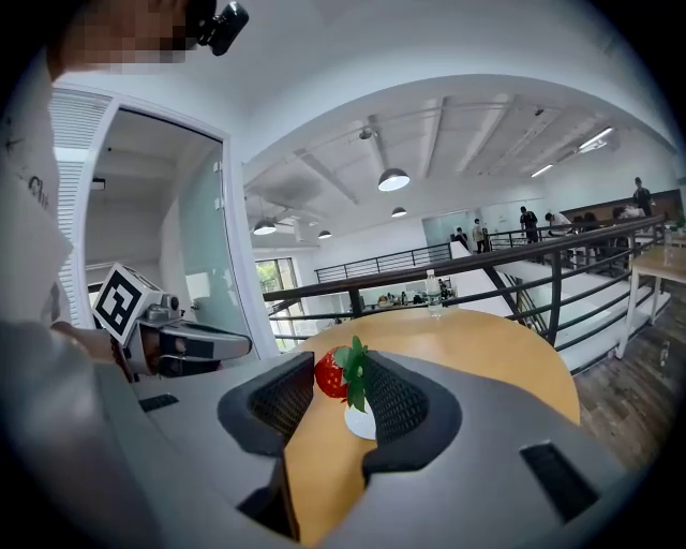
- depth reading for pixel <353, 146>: 319 cm
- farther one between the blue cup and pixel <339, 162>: no blue cup visible
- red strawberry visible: yes
